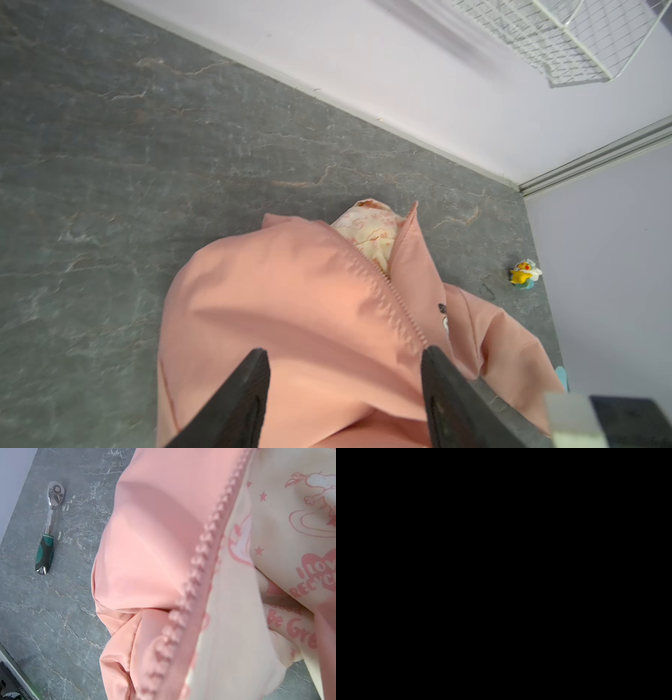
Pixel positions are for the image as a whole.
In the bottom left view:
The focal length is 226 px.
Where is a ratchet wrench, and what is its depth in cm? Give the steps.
Location: (48, 526)
Edges: (42, 574), (58, 482)
Span in the image = sqrt((58 - 42)**2 + (574 - 482)**2) = 93 px
True span ~ 15.7 cm
Depth = focal length * true span / span in the image = 226 * 15.7 / 93 = 38.2 cm
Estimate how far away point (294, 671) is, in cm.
22.2
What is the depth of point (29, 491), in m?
0.465
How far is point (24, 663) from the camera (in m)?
0.404
